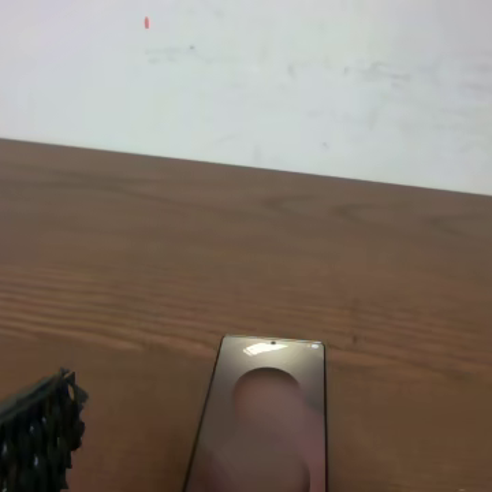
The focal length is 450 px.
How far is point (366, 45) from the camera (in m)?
0.526
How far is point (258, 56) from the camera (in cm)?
53.4
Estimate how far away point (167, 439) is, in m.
0.259
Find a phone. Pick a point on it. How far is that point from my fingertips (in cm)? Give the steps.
Where the fingertips would meet: pixel (299, 403), depth ≈ 9.5 cm
Phone: pixel (260, 453), depth ≈ 25.7 cm
Ahead = object depth − fingertip depth = 25.7 − 9.5 = 16.2 cm
Right of the fingertips ≈ -2.5 cm
Down from the fingertips ≈ 8.6 cm
Straight-line distance = √(ahead² + right² + down²) = √(16.2² + (-2.5)² + 8.6²) = 18.5 cm
